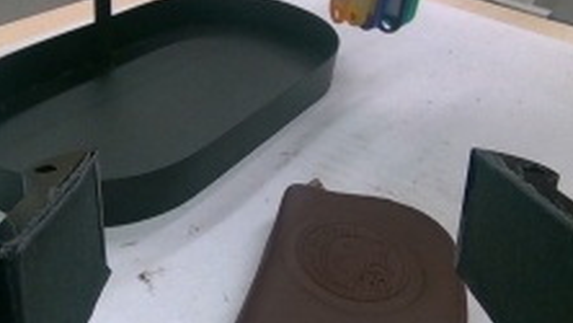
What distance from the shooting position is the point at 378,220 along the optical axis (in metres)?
0.27

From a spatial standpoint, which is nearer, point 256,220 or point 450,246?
point 450,246

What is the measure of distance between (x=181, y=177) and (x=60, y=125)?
105 millimetres

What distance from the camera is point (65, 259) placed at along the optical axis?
84 millimetres

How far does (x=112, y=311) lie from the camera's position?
0.23 m

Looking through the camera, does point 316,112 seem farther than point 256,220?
Yes

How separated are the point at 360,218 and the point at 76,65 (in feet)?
0.78

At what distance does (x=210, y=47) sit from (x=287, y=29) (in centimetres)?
6.7

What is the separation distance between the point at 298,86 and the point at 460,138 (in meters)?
0.12

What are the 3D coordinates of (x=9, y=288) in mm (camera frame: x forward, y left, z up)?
(68, 36, -16)

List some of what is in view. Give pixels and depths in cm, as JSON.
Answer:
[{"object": "wallet", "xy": [357, 298], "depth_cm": 22.4}]

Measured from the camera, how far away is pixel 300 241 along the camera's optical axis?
24.7 cm

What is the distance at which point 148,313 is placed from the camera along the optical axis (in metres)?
0.23

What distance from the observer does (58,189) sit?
86mm

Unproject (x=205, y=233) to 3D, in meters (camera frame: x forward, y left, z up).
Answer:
(0.280, 0.042, -0.037)

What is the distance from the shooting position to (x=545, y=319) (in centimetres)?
8.8

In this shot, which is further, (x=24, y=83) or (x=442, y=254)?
(x=24, y=83)

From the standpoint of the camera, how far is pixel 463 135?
1.305 feet
